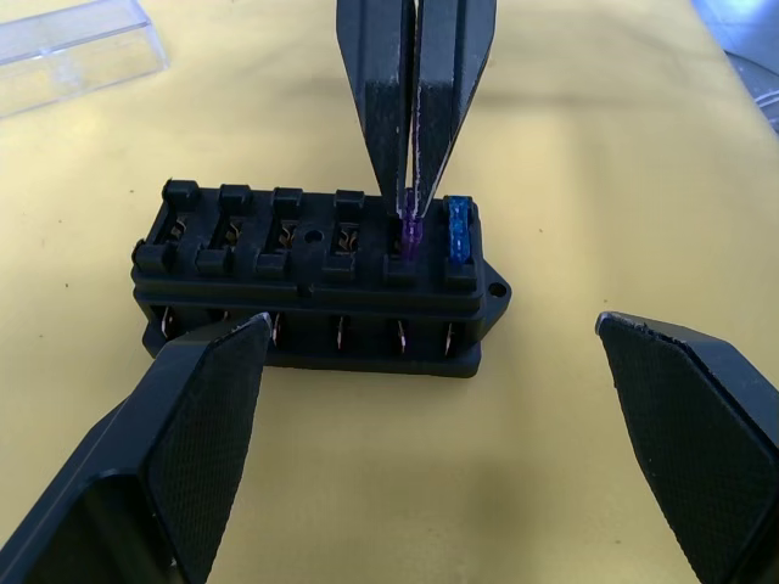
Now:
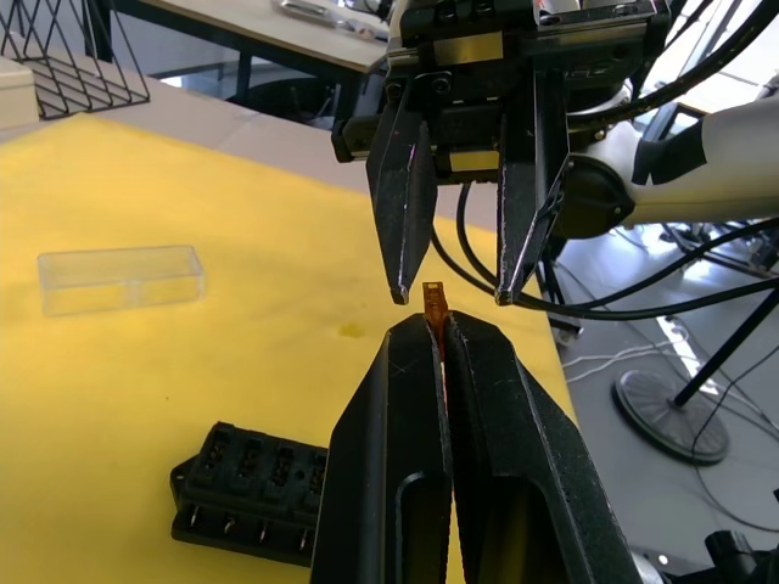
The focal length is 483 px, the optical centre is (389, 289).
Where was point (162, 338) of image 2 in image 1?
[119, 122]
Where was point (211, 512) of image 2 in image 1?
[188, 314]
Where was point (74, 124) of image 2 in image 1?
out of view
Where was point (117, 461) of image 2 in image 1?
[72, 278]
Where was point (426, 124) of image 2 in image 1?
out of view
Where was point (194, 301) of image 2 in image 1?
[157, 71]
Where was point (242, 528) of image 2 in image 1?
hidden
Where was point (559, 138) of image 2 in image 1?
moved
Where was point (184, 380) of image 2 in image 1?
[154, 164]
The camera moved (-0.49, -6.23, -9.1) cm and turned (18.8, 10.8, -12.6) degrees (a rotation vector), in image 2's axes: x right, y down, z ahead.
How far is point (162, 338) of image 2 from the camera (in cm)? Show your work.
Match in image 1: (119, 122)
Lens distortion: small
Corrected for the turn = (119, 122) rotated by (-18.8, -10.8, 12.6) degrees = (43, 210)
Parallax in y = 210 - 338 = -128 px
Pixels from centre = 210 - 289 = -79 px
Depth = (focal length * move down - pixels from centre * move ahead) / parallax = (483 * (-6.23) - (-79) * (-9.1)) / (-128) = (-3009.09 - 718.9) / (-128) = -3727.99 / (-128) = 29.1 cm
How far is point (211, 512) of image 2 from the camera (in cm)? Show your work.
Match in image 1: (188, 314)
Lens distortion: small
Corrected for the turn = (188, 314) rotated by (-18.8, -10.8, 12.6) degrees = (33, 427)
Parallax in x = 33 - 211 = -178 px
Pixels from centre = 33 - 389 = -356 px
Depth = (focal length * move right - pixels from centre * move ahead) / parallax = (483 * (-0.49) - (-356) * (-9.1)) / (-178) = (-236.67 - 3239.6) / (-178) = -3476.27 / (-178) = 19.5 cm
